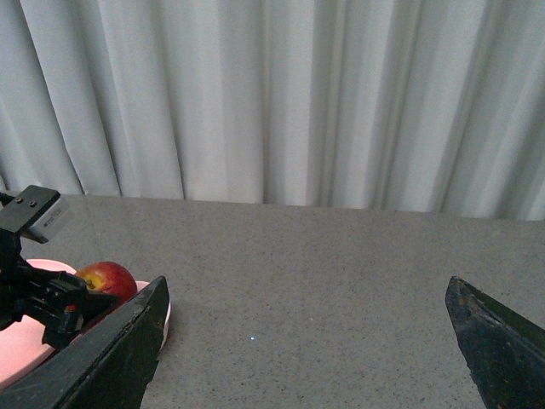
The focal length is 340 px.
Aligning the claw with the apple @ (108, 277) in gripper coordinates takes 188 mm to the left and 179 mm down.
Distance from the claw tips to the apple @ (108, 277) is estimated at 331 mm.
